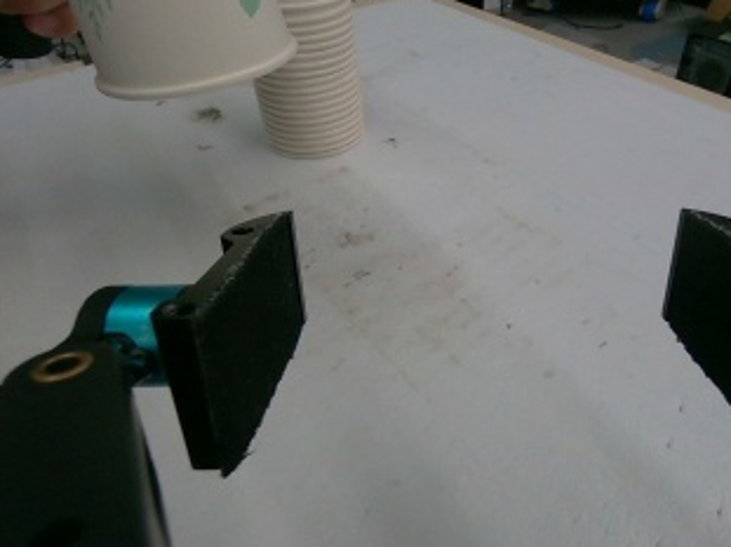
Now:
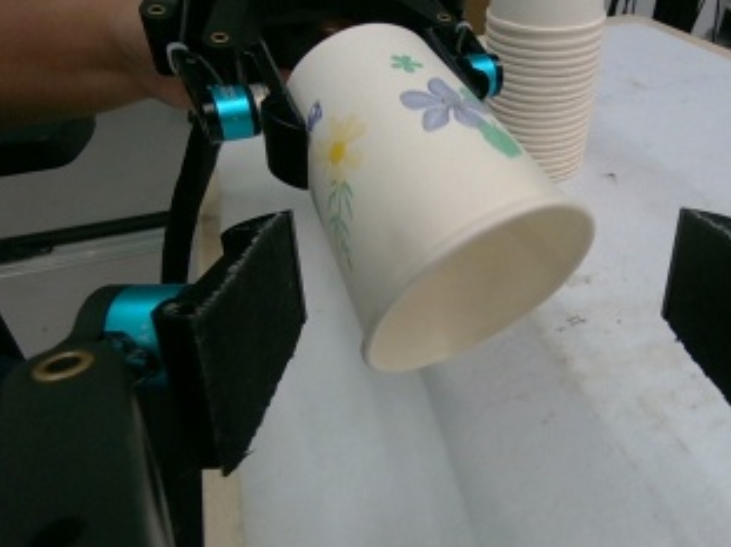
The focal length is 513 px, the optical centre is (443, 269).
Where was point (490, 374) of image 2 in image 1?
hidden
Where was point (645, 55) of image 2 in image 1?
[422, 26]
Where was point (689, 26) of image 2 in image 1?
out of view
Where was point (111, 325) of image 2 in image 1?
on the gripper
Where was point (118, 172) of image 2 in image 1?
out of view
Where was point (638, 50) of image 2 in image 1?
[416, 22]
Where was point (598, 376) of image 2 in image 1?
[381, 319]
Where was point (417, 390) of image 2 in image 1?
hidden
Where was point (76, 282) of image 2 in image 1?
out of view
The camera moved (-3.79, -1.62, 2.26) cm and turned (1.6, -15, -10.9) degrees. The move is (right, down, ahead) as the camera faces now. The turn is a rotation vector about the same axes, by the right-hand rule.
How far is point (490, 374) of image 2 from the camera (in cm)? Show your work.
In image 1: hidden, so can't triangulate
Depth ≈ 23.0 cm
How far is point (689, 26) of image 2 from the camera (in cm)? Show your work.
In image 1: out of view, so can't triangulate
Depth ≈ 134.0 cm
